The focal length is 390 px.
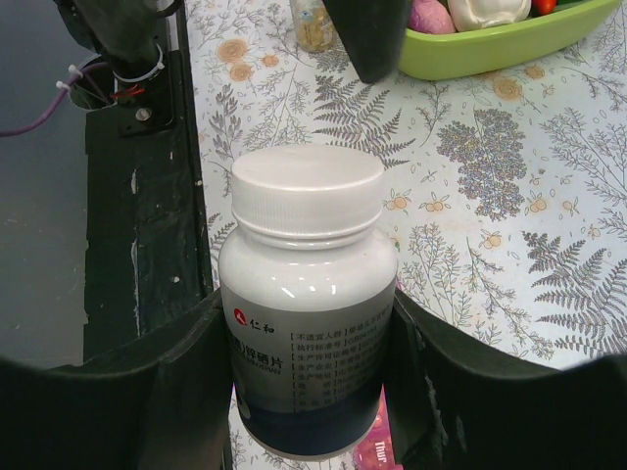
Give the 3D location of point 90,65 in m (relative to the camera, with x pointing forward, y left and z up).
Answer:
(0.492, 0.288, 0.225)

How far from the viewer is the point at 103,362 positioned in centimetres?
7.2

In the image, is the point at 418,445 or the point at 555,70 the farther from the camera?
the point at 555,70

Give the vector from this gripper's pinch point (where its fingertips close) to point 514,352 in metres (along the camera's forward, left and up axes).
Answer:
(0.170, -0.170, -0.076)

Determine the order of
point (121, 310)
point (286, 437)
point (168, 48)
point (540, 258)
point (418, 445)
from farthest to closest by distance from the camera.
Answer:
point (168, 48), point (121, 310), point (540, 258), point (286, 437), point (418, 445)

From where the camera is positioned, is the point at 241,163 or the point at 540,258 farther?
the point at 540,258

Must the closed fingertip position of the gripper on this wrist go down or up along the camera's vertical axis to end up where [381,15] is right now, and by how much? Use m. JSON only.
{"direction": "up", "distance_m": 0.095}

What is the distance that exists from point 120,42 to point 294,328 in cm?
7.0

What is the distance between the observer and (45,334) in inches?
14.73

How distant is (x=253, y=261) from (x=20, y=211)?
0.463 m

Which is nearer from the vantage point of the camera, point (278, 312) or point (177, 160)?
point (278, 312)

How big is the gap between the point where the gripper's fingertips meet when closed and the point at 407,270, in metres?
0.225

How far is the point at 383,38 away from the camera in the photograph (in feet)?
0.431

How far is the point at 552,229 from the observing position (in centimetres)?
35.5

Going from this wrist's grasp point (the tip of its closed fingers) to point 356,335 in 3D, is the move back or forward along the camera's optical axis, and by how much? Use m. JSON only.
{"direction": "back", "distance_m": 0.050}

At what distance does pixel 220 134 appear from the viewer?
1.438 feet

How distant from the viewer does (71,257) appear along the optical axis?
0.402m

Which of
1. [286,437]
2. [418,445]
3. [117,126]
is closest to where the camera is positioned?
[418,445]

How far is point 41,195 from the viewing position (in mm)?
437

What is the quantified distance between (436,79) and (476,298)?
245 mm

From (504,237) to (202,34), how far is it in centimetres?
44.5

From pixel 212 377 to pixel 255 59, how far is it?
18.03 inches

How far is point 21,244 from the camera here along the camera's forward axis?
16.36 inches

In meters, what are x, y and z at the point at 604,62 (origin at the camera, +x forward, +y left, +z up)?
(0.417, -0.319, 0.194)

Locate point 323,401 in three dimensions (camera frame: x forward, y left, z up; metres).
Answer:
(0.104, -0.003, -0.044)

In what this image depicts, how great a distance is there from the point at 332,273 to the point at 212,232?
0.318 m

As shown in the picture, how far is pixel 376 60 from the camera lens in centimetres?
13.5
